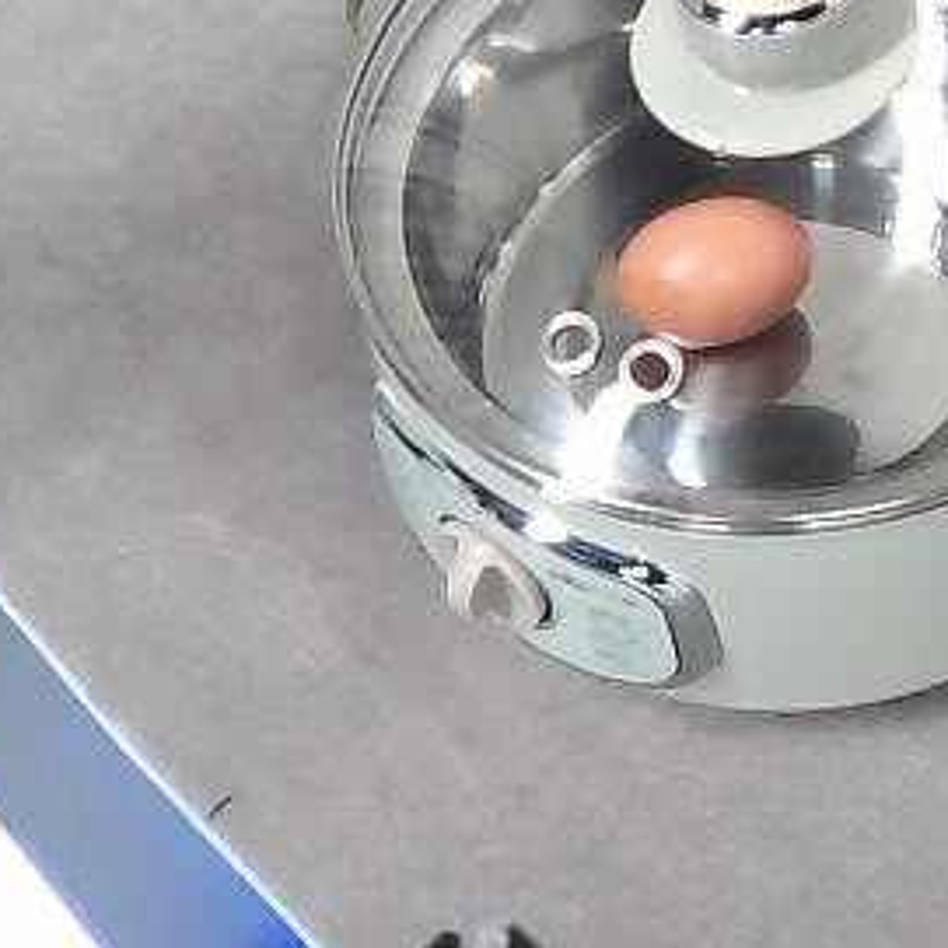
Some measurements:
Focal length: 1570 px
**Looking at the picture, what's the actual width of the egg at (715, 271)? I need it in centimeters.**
3.9 cm

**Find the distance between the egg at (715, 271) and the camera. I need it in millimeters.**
429 mm

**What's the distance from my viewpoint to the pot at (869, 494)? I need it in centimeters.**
37.2 cm

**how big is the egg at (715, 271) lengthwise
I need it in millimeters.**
55 mm

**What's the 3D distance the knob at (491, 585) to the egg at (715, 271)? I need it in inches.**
4.1 in

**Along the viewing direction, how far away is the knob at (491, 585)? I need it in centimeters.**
44.2 cm

